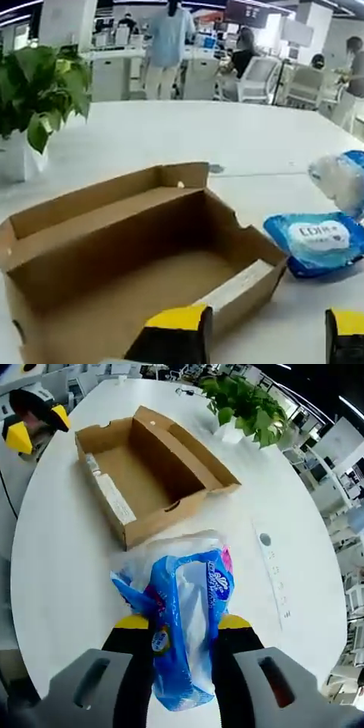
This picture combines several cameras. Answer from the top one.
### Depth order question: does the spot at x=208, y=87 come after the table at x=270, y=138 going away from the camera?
Yes.

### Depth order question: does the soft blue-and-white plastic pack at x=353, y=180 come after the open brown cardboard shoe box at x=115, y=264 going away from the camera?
No.

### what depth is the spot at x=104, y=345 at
About 0.241 m from the camera.

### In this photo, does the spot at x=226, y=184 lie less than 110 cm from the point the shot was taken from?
Yes.

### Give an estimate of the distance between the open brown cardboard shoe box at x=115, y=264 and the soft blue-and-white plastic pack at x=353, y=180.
Just about 0.309 m.

